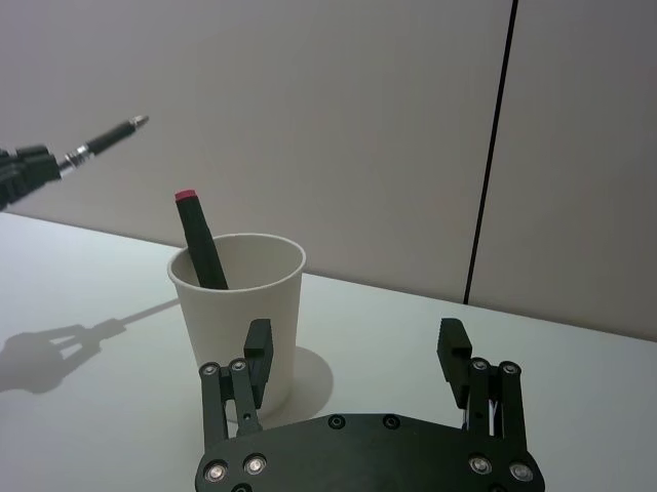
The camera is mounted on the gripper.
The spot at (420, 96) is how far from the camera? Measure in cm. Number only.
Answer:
37.2
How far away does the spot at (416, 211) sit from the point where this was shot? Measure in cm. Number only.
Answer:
41.6
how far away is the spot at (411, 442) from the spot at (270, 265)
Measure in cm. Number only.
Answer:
21.1
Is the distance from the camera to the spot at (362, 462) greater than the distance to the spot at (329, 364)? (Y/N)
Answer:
N
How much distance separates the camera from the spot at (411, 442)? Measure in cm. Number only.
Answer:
10.9
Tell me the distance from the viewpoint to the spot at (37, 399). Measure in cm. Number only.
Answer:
29.6
